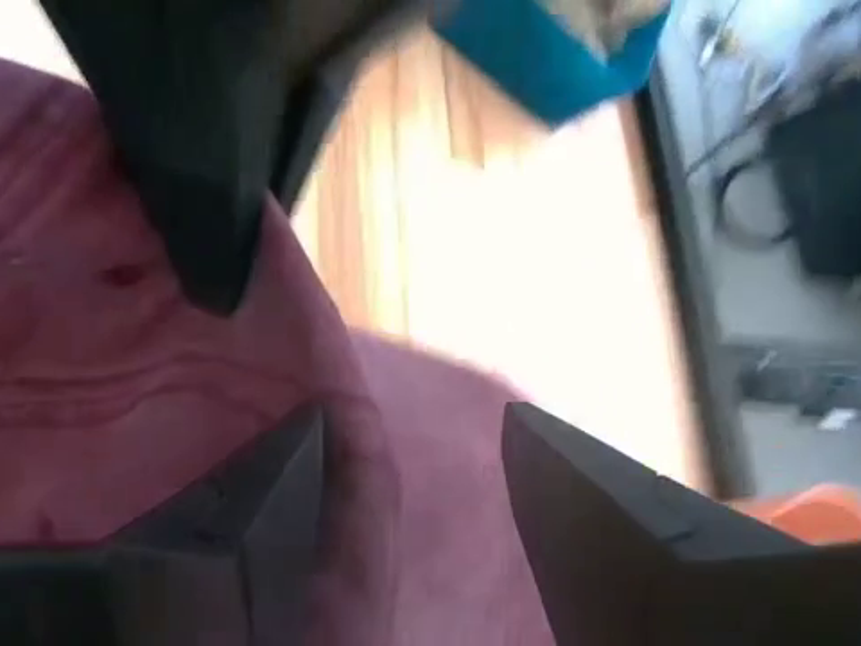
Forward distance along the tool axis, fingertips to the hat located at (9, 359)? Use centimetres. 1.8 centimetres more.
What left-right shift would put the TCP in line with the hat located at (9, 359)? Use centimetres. 8.8 centimetres left or so.
